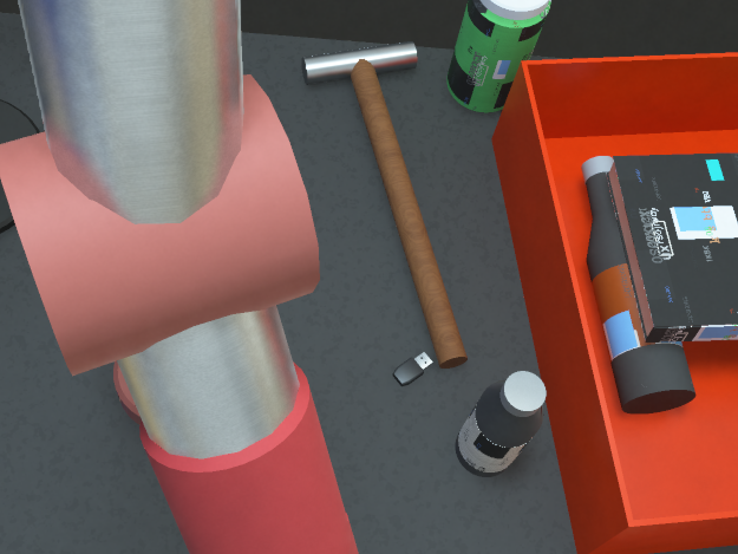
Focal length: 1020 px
I want to know how far the bottle located at column 629, row 354 is from the camera. Report lengths in centimeters.
84.1 centimeters
Roughly how far is the plug located at column 411, row 369 from the bottle located at column 629, row 354 in the actual scene? Report lengths in centimeters.
18.0 centimeters
Let me know the depth of the surface at column 582, row 52. Report lengths in centimeters.
149.9 centimeters
Along the viewing direction, how far away is the plug located at column 411, row 369? Report lengths in centimeters.
86.3 centimeters
Judging by depth only, is the surface at column 706, row 100 nearer to the viewer than the surface at column 157, row 249? Write 1 for yes and 0 for no.
0
How far is the hammer located at column 396, row 180 from where the picture was taken? Report lengths in centimeters.
92.5 centimeters
